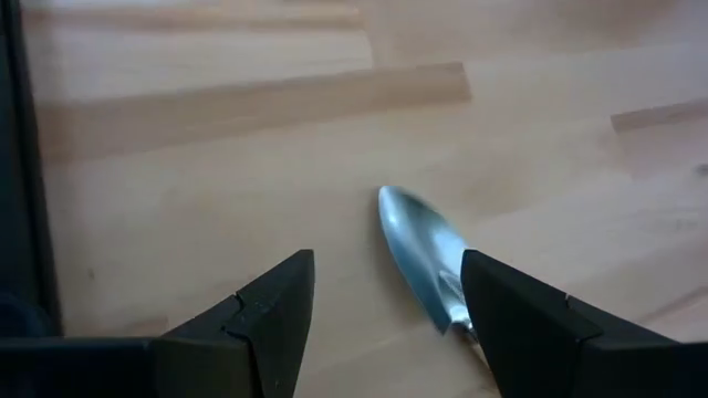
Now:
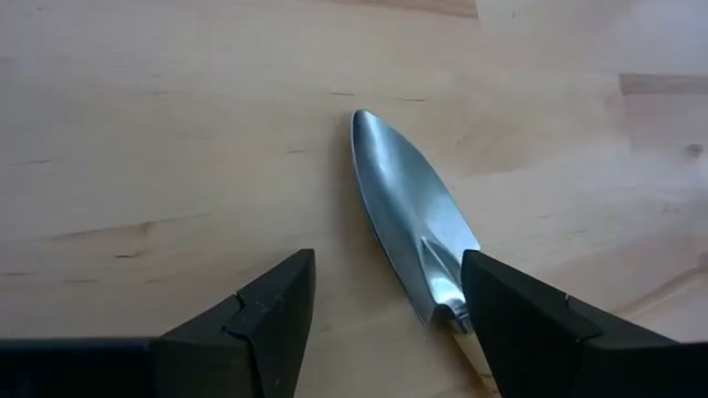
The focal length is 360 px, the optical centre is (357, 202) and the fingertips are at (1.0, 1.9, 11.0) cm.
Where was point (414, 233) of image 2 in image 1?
[432, 271]
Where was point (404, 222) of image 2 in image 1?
[423, 263]
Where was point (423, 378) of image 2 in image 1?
[444, 383]
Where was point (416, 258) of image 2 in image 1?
[434, 288]
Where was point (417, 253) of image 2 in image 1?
[434, 284]
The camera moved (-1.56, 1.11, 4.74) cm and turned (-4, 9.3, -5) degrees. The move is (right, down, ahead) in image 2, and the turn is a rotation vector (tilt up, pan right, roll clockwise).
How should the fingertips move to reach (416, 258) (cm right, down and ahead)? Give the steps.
In image 1: (434, 288)
Lens distortion: small
Corrected for the turn = (434, 288) rotated by (4, -9.3, 5) degrees = (367, 264)
Shift in x = 367 - 416 = -49 px
Pixels from centre = 367 - 357 = 10 px
Depth = (focal length · move right - pixels from centre · move ahead) / shift = (360 · (-1.56) - 10 · 4.74) / (-49) = (-561.6 - 47.4) / (-49) = -609 / (-49) = 12.4 cm
Right of the camera = (x - centre x) · depth / focal length = (416 - 357) · 12.4 / 360 = 2.0 cm
Down from the camera = (y - centre y) · depth / focal length = (258 - 202) · 12.4 / 360 = 1.9 cm
From the fingertips = (right, down, depth) - fingertips = (2.0, 1.9, 12.4) - (1.0, 1.9, 11.0) = (1.0, 0.0, 1.4) cm
Between the fingers? maybe
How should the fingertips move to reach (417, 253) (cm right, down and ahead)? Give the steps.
In image 1: (434, 284)
Lens distortion: small
Corrected for the turn = (434, 284) rotated by (4, -9.3, 5) degrees = (368, 260)
Shift in x = 368 - 417 = -49 px
Pixels from centre = 368 - 357 = 11 px
Depth = (focal length · move right - pixels from centre · move ahead) / shift = (360 · (-1.56) - 11 · 4.74) / (-49) = (-561.6 - 52.14) / (-49) = -613.74 / (-49) = 12.5 cm
Right of the camera = (x - centre x) · depth / focal length = (417 - 357) · 12.5 / 360 = 2.1 cm
Down from the camera = (y - centre y) · depth / focal length = (253 - 202) · 12.5 / 360 = 1.8 cm
From the fingertips = (right, down, depth) - fingertips = (2.1, 1.8, 12.5) - (1.0, 1.9, 11.0) = (1.1, -0.1, 1.5) cm
Between the fingers? maybe
